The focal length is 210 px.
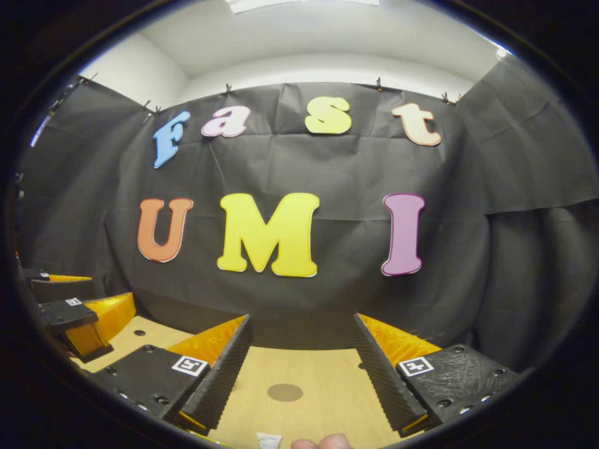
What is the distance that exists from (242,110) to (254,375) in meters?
1.176

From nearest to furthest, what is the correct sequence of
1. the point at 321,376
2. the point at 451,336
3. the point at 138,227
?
the point at 321,376 < the point at 451,336 < the point at 138,227

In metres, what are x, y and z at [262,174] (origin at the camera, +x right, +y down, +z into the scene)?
(-0.136, -0.209, 0.701)

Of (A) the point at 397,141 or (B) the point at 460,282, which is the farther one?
(A) the point at 397,141

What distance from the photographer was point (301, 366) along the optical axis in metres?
0.486

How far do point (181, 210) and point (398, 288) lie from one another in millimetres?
870

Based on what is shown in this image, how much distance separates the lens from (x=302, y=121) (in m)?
0.745

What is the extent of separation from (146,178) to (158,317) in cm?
73.1

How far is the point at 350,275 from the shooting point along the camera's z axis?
59.7cm

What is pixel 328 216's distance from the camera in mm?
648

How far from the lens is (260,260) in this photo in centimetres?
64.0

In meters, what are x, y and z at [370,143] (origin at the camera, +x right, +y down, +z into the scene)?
(0.283, -0.374, 0.703)

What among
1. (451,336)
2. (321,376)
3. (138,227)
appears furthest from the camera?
(138,227)

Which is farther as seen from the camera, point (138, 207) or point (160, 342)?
point (138, 207)

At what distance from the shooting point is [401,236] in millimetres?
593

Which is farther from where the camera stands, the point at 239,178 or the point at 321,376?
the point at 239,178

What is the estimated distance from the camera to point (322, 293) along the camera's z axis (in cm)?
59.7

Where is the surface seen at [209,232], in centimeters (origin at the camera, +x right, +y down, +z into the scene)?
(-32.3, 3.2, 66.8)

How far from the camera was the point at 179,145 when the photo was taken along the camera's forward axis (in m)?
0.756

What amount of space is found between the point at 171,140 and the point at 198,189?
1.351ft

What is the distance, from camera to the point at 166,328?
0.580m

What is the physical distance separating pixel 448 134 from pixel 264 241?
100.0cm

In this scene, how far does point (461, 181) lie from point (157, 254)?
4.305 feet
